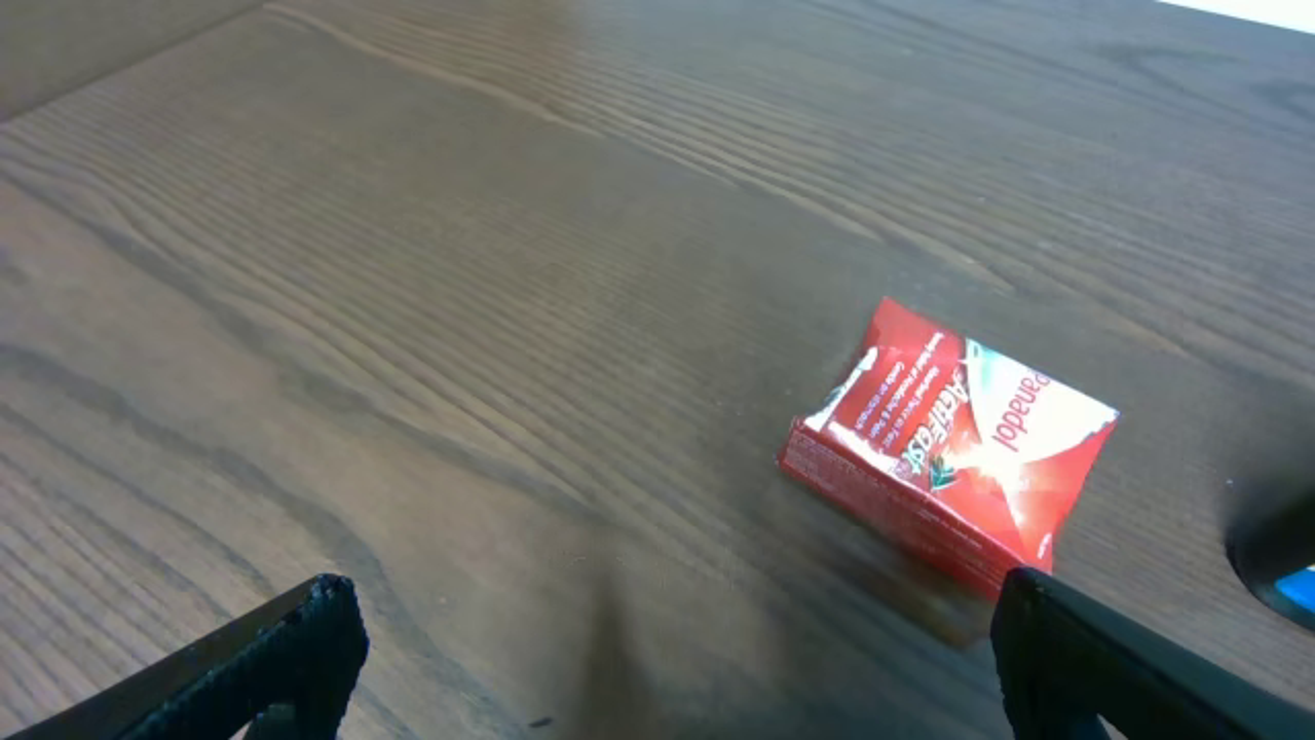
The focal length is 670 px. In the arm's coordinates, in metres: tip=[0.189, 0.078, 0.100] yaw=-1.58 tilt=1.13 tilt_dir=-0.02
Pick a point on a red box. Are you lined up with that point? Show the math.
Red box: at (948, 445)
Spot straight below the gripper: below the picture
Error right in the picture ≈ 0.089 m
Error up in the picture ≈ 0.076 m
Picture right, in the arm's axes = (cos(yaw), sin(yaw)) = (cos(-1.58), sin(-1.58)) = (-0.009, -1.000)
Picture up, in the arm's axes = (-sin(yaw), cos(yaw)) = (1.000, -0.009)
Move = error right · picture right + error up · picture up = 0.089 · (-0.009, -1.000) + 0.076 · (1.000, -0.009) = (0.075, -0.090) m
New position = tip + move = (0.189, 0.078) + (0.075, -0.090) = (0.264, -0.012) m
Length of the move = √(0.075² + (-0.090)²) = 0.117 m
Lined up (within 0.02 m)? 0.117 ≥ 0.02, so no
